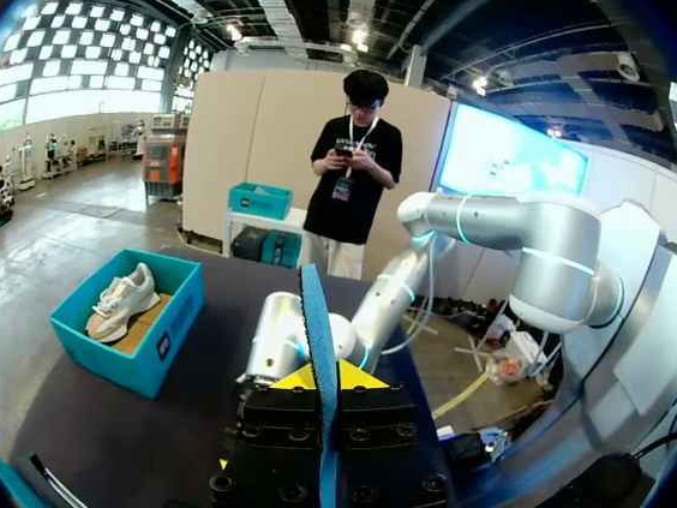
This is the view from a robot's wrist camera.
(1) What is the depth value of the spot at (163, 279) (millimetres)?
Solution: Close to 643 millimetres.
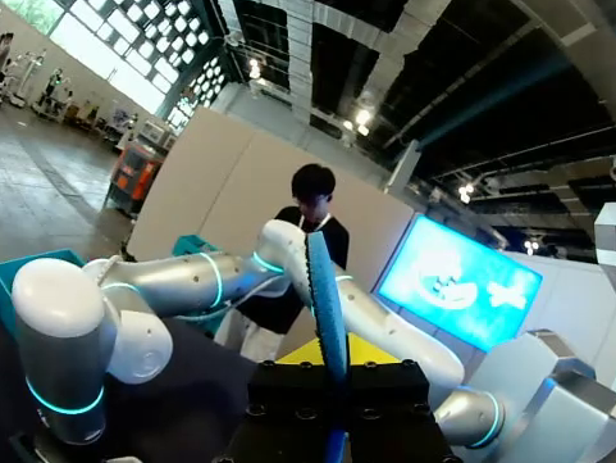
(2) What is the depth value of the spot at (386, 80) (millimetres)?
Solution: Close to 4291 millimetres.
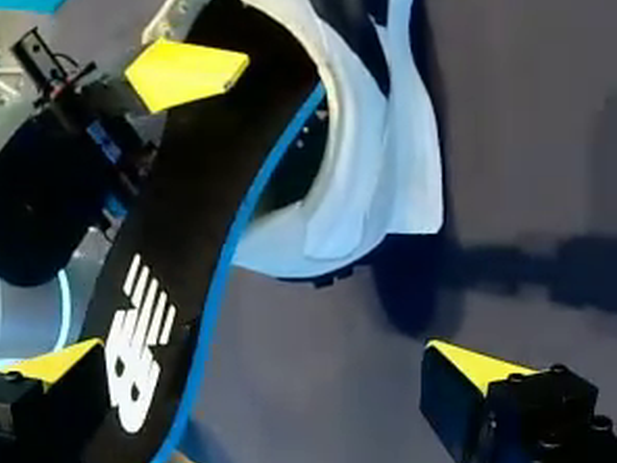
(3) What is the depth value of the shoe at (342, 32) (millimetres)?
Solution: Close to 168 millimetres.
